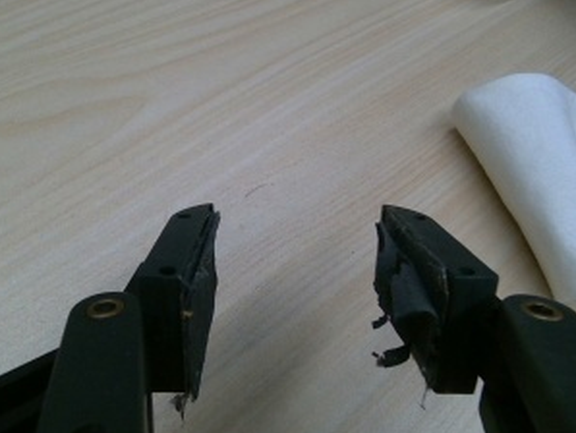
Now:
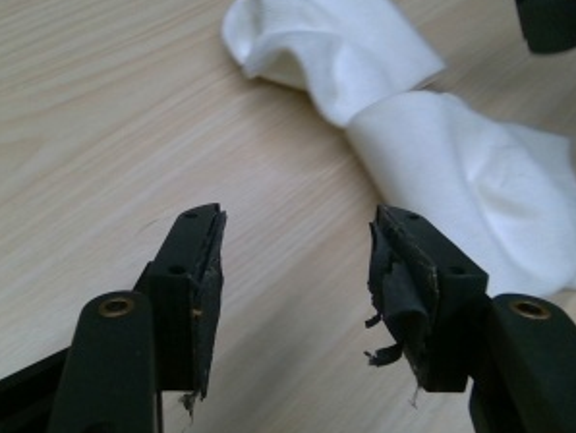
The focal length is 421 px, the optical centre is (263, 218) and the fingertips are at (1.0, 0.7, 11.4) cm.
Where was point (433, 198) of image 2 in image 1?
[553, 179]
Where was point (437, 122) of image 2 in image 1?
[556, 105]
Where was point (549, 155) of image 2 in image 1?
out of view
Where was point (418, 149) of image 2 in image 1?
[537, 130]
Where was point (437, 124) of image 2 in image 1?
[556, 107]
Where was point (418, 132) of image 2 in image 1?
[537, 113]
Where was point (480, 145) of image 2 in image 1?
out of view
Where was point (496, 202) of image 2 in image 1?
out of view
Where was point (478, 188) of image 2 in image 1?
out of view
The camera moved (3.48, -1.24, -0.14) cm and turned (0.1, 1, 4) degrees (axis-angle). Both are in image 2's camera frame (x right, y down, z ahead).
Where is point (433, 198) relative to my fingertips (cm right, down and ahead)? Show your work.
Match in image 1: (553, 179)
Lens distortion: small
Without the rotation = (553, 179) rotated by (-0.1, -1, -4) degrees = (539, 161)
Parallax in x = 539 - 433 = 106 px
Pixels from centre = 539 - 263 = 276 px
Depth = (focal length * move right - pixels from centre * move ahead) / parallax = (421 * 3.48 - 276 * (-0.14)) / 106 = (1465.08 - (-38.64)) / 106 = 1503.72 / 106 = 14.2 cm
Right of the camera = (x - centre x) * depth / focal length = (433 - 263) * 14.2 / 421 = 5.7 cm
Down from the camera = (y - centre y) * depth / focal length = (198 - 218) * 14.2 / 421 = -0.7 cm
From the fingertips = (right, down, depth) - fingertips = (5.7, -0.7, 14.2) - (1.0, 0.7, 11.4) = (4.7, -1.4, 2.8) cm
Between the fingers? no
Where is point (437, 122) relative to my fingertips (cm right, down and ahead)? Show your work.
Match in image 1: (556, 105)
Lens distortion: small
Without the rotation = (556, 105) rotated by (-0.1, -1, -4) degrees = (537, 87)
Parallax in x = 537 - 437 = 100 px
Pixels from centre = 537 - 263 = 274 px
Depth = (focal length * move right - pixels from centre * move ahead) / parallax = (421 * 3.48 - 274 * (-0.14)) / 100 = (1465.08 - (-38.36)) / 100 = 1503.44 / 100 = 15.0 cm
Right of the camera = (x - centre x) * depth / focal length = (437 - 263) * 15.0 / 421 = 6.2 cm
Down from the camera = (y - centre y) * depth / focal length = (122 - 218) * 15.0 / 421 = -3.4 cm
From the fingertips = (right, down, depth) - fingertips = (6.2, -3.4, 15.0) - (1.0, 0.7, 11.4) = (5.2, -4.1, 3.6) cm
Between the fingers? no
